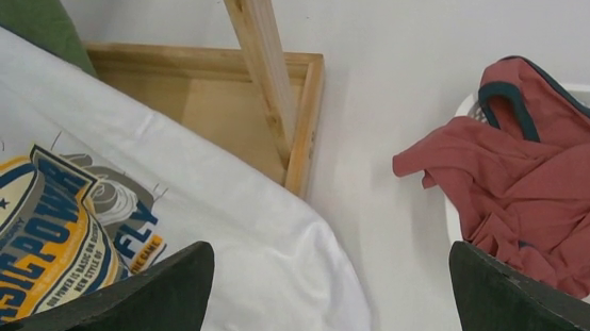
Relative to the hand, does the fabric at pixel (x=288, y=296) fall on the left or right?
left
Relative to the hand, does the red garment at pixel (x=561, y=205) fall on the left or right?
right
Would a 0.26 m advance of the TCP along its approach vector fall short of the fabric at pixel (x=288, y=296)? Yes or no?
no
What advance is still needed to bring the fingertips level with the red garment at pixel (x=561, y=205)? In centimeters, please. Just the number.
18.6
